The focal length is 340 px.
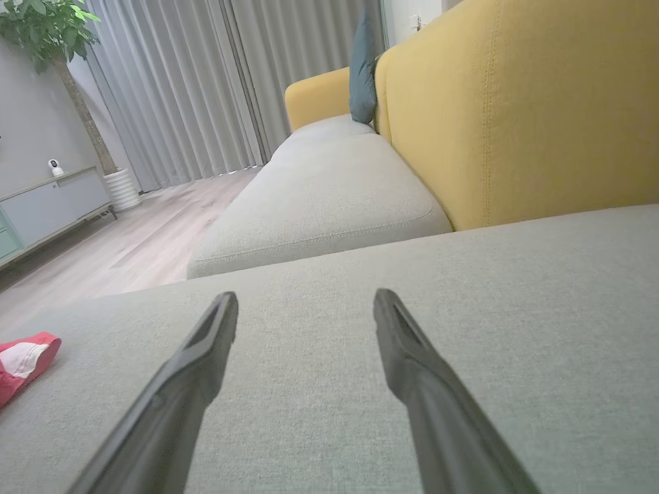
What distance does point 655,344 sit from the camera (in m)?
0.234

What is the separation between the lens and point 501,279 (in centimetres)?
33.5

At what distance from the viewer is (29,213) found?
2.122 meters

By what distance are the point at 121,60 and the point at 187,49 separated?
2.484 feet

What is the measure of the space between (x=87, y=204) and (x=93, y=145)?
0.813m

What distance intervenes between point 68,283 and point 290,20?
3043 millimetres

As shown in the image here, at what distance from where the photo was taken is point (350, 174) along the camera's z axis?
36.06 inches

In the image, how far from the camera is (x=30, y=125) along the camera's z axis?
104.46 inches

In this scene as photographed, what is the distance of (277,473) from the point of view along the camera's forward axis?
19.8 cm

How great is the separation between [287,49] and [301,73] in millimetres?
241

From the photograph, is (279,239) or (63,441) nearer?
(63,441)

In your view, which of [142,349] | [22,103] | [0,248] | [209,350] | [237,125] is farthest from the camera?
[237,125]

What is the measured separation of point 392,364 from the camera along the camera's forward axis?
0.087m

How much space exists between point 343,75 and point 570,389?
9.267ft

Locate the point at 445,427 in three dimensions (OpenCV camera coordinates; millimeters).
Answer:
(23, 35, 65)

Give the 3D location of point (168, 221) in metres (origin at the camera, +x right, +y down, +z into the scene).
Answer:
(-1.202, -0.189, 2.457)

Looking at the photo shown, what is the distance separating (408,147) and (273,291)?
0.831 metres

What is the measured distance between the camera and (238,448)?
218 mm

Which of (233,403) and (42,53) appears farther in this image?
(42,53)

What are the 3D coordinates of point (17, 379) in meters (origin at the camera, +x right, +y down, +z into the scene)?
(-0.338, 0.143, 0.321)

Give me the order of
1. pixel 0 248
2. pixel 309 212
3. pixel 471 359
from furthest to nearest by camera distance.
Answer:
pixel 0 248 → pixel 309 212 → pixel 471 359

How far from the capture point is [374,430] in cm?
21.2

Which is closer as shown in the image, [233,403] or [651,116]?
[233,403]
